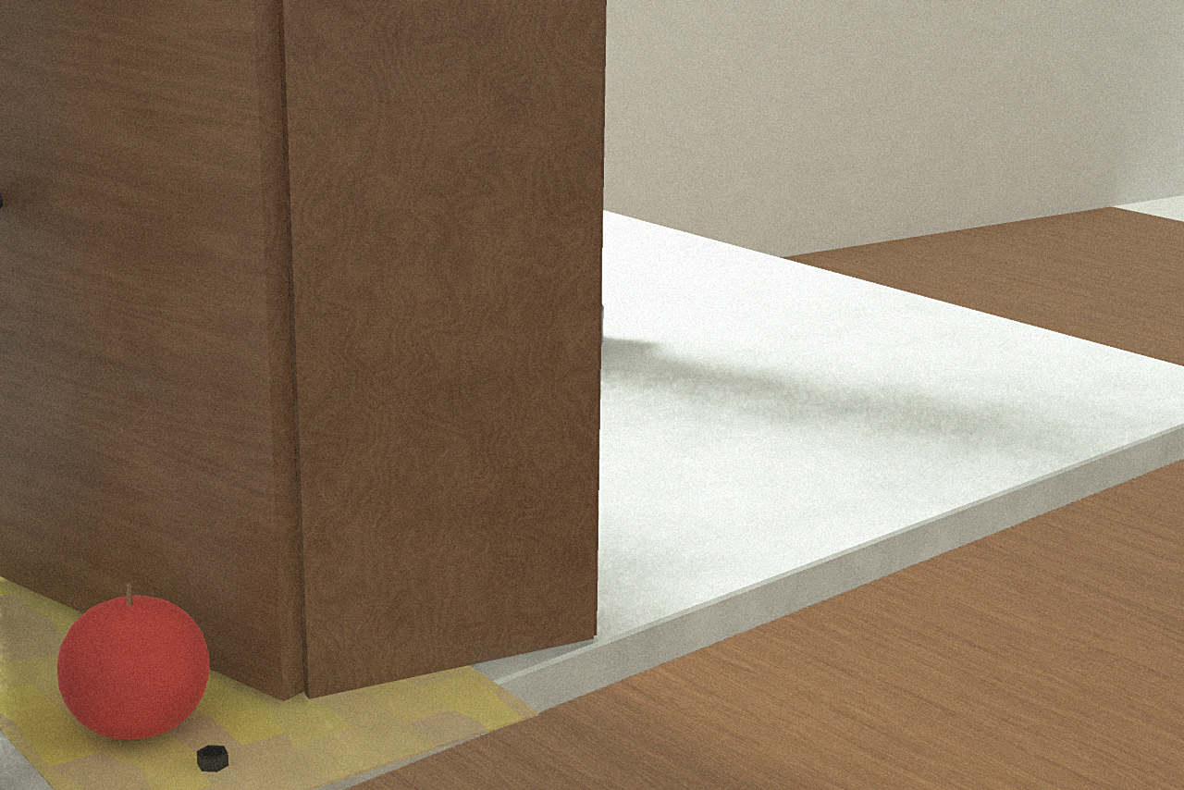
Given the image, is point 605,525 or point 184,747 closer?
point 184,747

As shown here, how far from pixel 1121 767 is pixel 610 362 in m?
1.418

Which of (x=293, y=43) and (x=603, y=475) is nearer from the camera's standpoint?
(x=293, y=43)

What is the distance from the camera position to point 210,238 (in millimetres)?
894

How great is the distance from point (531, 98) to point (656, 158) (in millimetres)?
4014

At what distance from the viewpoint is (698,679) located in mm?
2834

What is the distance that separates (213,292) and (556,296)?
0.546 feet

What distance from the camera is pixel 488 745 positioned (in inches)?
103.89

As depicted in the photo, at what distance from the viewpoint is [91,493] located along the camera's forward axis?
1.005 metres

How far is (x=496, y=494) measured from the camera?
0.968m

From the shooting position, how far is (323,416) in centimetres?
91.1

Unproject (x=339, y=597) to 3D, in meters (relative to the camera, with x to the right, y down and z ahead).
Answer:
(-0.123, 0.099, 0.943)

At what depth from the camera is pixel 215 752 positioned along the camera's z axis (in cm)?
89.2

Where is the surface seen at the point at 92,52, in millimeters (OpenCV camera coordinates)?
(-237, -162, 916)

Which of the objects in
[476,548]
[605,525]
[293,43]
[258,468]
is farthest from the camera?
[605,525]

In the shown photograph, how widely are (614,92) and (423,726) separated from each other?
3954 mm

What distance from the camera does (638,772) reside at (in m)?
2.572
